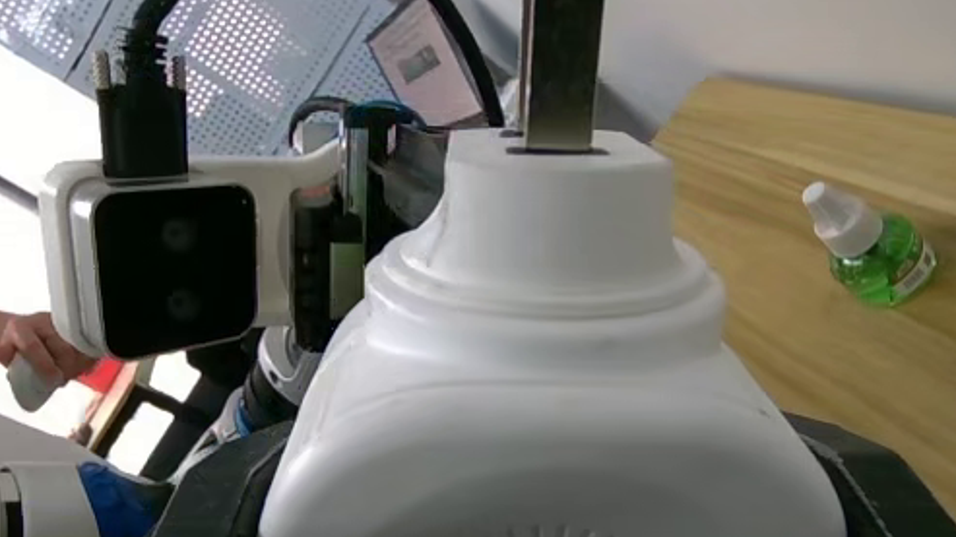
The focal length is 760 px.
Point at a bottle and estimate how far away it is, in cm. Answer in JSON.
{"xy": [881, 262], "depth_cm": 42.9}
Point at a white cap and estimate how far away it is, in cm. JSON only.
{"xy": [848, 223], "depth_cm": 41.5}
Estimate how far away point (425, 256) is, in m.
0.076
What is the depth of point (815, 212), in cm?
42.2
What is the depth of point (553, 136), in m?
0.072
